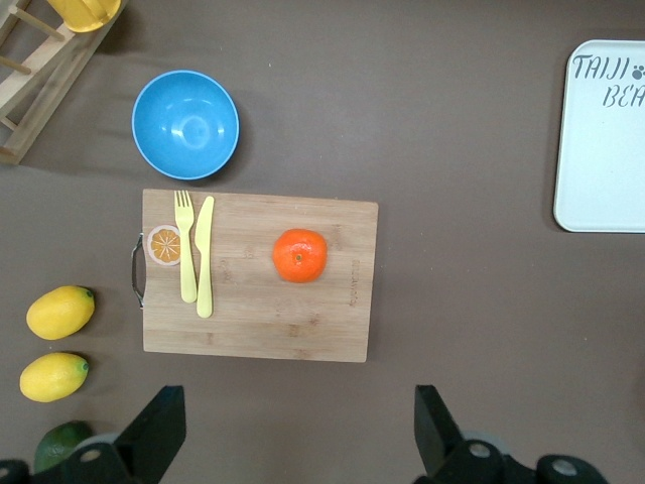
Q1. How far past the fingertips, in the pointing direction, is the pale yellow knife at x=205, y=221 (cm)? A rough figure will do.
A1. Around 39 centimetres to go.

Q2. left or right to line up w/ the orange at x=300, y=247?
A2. Pretty sure it's left.

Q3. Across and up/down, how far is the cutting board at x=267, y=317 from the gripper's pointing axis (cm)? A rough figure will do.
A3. Go 8 centimetres left and 8 centimetres down.

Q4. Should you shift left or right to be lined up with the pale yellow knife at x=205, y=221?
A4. The answer is left.

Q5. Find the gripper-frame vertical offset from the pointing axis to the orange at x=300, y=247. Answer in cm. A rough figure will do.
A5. Move the gripper 3 centimetres up.

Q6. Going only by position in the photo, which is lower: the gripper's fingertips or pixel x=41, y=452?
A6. Pixel x=41, y=452 is lower in the photo.

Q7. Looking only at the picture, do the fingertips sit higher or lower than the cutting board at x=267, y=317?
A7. The fingertips are lower in the picture.

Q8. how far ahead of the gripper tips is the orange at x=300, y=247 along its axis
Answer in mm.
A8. About 343 millimetres along the axis.

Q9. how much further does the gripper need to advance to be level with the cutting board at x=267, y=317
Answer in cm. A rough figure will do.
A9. Looks like 40 centimetres.

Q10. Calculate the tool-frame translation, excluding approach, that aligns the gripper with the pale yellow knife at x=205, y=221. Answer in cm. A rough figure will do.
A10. You'd move 16 centimetres left and 6 centimetres up.

